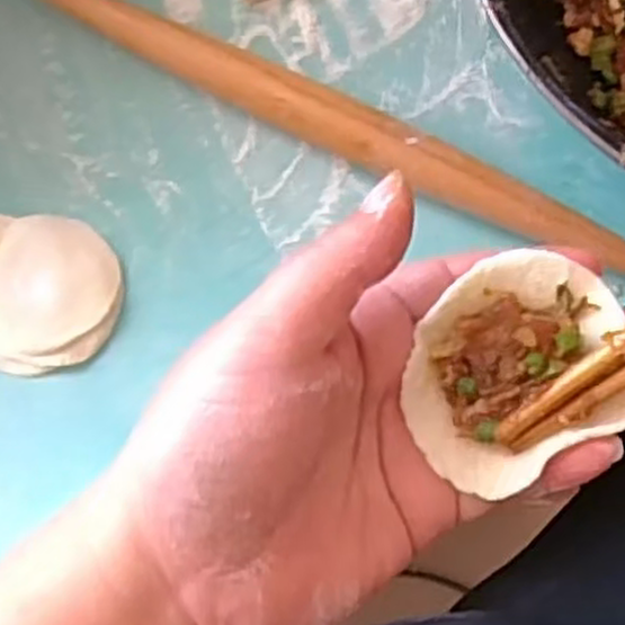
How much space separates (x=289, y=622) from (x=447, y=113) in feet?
0.872

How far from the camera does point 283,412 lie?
194 mm

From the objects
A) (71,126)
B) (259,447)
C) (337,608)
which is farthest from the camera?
(71,126)

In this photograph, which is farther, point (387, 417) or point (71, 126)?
point (71, 126)

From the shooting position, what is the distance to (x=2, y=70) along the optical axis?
0.432m

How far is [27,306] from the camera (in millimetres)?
395

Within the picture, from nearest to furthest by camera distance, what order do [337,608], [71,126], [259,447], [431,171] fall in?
[259,447] → [337,608] → [431,171] → [71,126]

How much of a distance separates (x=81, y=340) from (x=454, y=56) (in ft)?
0.701

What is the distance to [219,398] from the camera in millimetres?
194

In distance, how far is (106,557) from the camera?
200mm

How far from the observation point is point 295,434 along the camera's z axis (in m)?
0.198

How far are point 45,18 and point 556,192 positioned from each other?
256 millimetres

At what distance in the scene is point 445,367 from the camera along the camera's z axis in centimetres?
23.1

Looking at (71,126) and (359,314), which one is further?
(71,126)

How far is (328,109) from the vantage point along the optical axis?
386mm

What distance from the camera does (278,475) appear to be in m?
0.197

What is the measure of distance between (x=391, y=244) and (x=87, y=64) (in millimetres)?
277

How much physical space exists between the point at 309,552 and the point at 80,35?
0.309m

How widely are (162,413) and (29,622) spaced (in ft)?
0.178

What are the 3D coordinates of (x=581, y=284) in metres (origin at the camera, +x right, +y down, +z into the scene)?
(0.070, -0.007, 0.224)

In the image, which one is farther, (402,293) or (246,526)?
(402,293)

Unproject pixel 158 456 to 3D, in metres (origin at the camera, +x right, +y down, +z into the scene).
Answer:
(-0.033, 0.031, 0.196)

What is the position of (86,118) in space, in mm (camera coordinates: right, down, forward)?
(-105, -90, 423)
